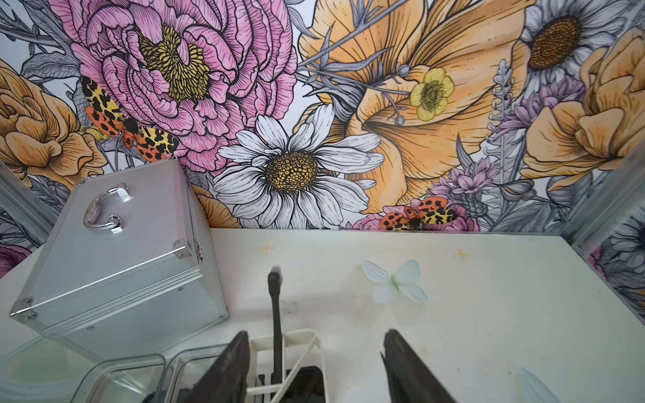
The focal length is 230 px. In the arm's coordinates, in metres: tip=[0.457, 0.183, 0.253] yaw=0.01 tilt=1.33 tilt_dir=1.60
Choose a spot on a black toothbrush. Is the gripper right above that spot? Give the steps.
Black toothbrush: at (274, 279)
Where the gripper would land: below the picture
Gap right in the picture ≈ -0.040 m
Gap up in the picture ≈ 0.068 m
Picture right, in the arm's axes = (cos(yaw), sin(yaw)) = (cos(0.01), sin(0.01)) = (1.000, 0.010)
Picture up, in the arm's axes = (-sin(yaw), cos(yaw)) = (-0.010, 1.000)
Move = gap right × picture right + gap up × picture up = -0.040 × (1.000, 0.010) + 0.068 × (-0.010, 1.000) = (-0.041, 0.068) m
New position = tip + move = (0.457, 0.183) + (-0.041, 0.068) = (0.416, 0.251) m
Distance to move = √((-0.041)² + 0.068²) = 0.079 m
Lined up (within 0.02 m)? 0.079 ≥ 0.02, so no
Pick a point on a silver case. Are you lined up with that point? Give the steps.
Silver case: at (122, 293)
Where the gripper would land: below the picture
Gap right in the picture ≈ -0.226 m
Gap up in the picture ≈ 0.095 m
Picture right, in the arm's axes = (cos(yaw), sin(yaw)) = (cos(0.01), sin(0.01)) = (1.000, 0.010)
Picture up, in the arm's axes = (-sin(yaw), cos(yaw)) = (-0.010, 1.000)
Move = gap right × picture right + gap up × picture up = -0.226 × (1.000, 0.010) + 0.095 × (-0.010, 1.000) = (-0.227, 0.093) m
New position = tip + move = (0.457, 0.183) + (-0.227, 0.093) = (0.230, 0.276) m
Distance to move = √((-0.227)² + 0.093²) = 0.245 m
Lined up (within 0.02 m)? 0.245 ≥ 0.02, so no
